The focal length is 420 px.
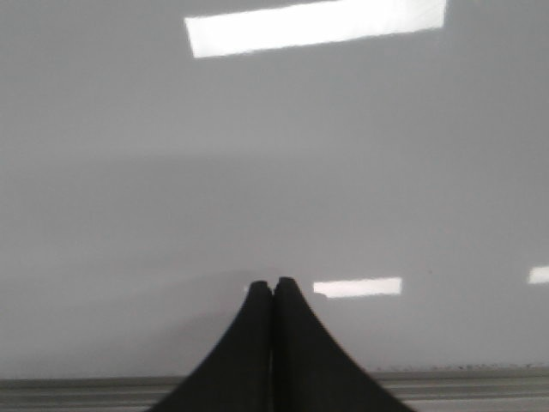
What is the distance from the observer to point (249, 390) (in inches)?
2.63

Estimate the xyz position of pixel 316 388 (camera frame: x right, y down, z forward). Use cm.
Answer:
(0.6, 3.1, 6.8)

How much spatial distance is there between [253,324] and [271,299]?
15mm

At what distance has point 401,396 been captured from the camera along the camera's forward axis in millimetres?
176

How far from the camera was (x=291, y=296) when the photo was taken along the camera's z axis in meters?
0.105

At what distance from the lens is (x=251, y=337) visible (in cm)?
8.4

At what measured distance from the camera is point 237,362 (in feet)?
0.248

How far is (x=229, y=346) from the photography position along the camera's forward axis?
8.1 centimetres

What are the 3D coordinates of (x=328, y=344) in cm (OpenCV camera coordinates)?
(1.0, 2.9, 8.3)

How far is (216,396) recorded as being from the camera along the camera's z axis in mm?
65

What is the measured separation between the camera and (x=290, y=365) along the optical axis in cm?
7.7

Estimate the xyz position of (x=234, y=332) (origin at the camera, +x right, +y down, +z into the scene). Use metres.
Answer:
(-0.009, 0.028, 0.087)

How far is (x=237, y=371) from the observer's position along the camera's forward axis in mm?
73
